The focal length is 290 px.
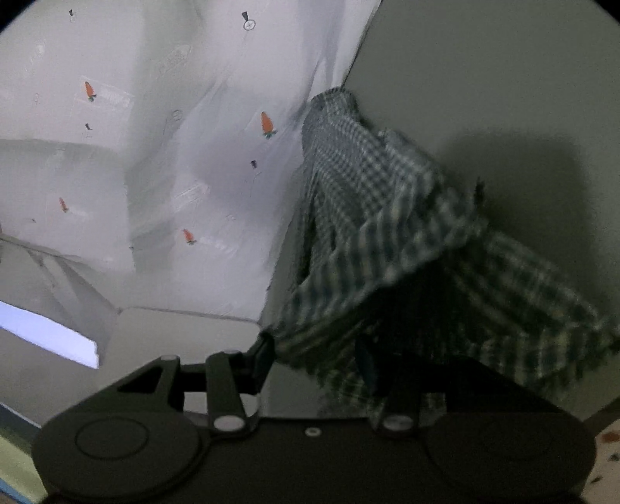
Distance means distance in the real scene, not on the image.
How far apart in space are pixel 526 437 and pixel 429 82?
12.48 inches

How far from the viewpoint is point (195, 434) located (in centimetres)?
5.1

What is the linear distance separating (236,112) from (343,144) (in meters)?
0.41

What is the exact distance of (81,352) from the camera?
0.81 metres

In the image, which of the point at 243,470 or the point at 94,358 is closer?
the point at 243,470

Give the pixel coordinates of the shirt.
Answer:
(388, 217)

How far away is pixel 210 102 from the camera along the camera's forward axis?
22.91 inches

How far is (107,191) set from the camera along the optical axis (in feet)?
2.42

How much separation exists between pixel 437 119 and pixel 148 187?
81.2cm

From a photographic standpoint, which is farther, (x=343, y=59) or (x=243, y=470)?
(x=343, y=59)

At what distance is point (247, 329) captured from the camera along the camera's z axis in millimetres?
1036

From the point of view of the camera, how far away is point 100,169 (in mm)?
681

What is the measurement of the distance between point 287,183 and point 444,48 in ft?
1.94

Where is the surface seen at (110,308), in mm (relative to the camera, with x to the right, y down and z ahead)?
(-844, 154, 964)

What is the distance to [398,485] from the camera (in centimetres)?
3.9

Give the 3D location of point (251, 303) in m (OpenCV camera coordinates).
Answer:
(-0.254, 0.128, 1.119)

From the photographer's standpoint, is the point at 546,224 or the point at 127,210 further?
the point at 127,210

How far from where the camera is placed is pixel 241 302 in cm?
111.5
